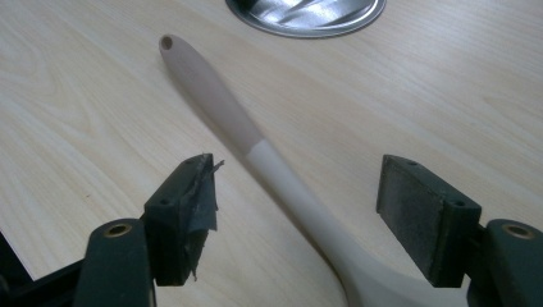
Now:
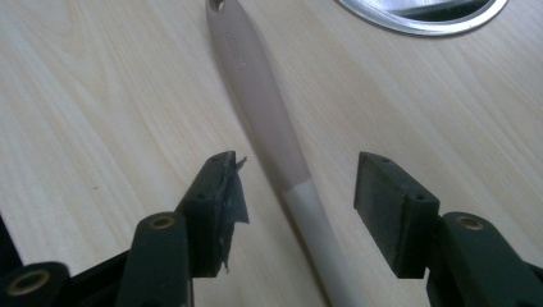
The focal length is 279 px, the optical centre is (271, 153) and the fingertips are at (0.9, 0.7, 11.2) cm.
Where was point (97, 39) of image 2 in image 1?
[77, 91]
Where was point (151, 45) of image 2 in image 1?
[121, 86]
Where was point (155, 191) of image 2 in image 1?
[139, 186]
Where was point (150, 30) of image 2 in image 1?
[119, 77]
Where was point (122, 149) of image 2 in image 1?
[107, 162]
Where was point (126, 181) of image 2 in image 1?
[114, 184]
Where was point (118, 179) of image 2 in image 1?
[107, 185]
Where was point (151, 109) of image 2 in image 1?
[129, 129]
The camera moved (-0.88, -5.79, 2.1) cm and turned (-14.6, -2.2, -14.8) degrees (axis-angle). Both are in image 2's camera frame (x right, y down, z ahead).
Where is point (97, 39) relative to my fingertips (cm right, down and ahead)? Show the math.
Same point in image 1: (77, 91)
Lens distortion: small
Without the rotation = (77, 91) rotated by (14.6, 2.2, 14.8) degrees = (104, -40)
Disparity in y = -40 - 39 = -79 px
Pixels from centre = -40 - 153 = -193 px
Depth = (focal length × move down - pixels from centre × move ahead) / disparity = (279 × (-5.79) - (-193) × 2.1) / (-79) = (-1615.41 - (-405.3)) / (-79) = -1210.11 / (-79) = 15.3 cm
Right of the camera = (x - centre x) × depth / focal length = (97 - 271) × 15.3 / 279 = -9.5 cm
Down from the camera = (y - centre y) × depth / focal length = (39 - 153) × 15.3 / 279 = -6.3 cm
From the fingertips = (right, down, depth) - fingertips = (-9.5, -6.3, 15.3) - (0.9, 0.7, 11.2) = (-10.4, -7.0, 4.1) cm
Would the fingertips close on that exact spot? no
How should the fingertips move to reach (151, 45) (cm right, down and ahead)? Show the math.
Same point in image 1: (121, 86)
Lens distortion: small
Without the rotation = (121, 86) rotated by (14.6, 2.2, 14.8) degrees = (151, -33)
Disparity in y = -33 - 45 = -78 px
Pixels from centre = -33 - 153 = -186 px
Depth = (focal length × move down - pixels from centre × move ahead) / disparity = (279 × (-5.79) - (-186) × 2.1) / (-78) = (-1615.41 - (-390.6)) / (-78) = -1224.81 / (-78) = 15.7 cm
Right of the camera = (x - centre x) × depth / focal length = (151 - 271) × 15.7 / 279 = -6.8 cm
Down from the camera = (y - centre y) × depth / focal length = (45 - 153) × 15.7 / 279 = -6.1 cm
From the fingertips = (right, down, depth) - fingertips = (-6.8, -6.1, 15.7) - (0.9, 0.7, 11.2) = (-7.7, -6.8, 4.5) cm
Would the fingertips close on that exact spot? no
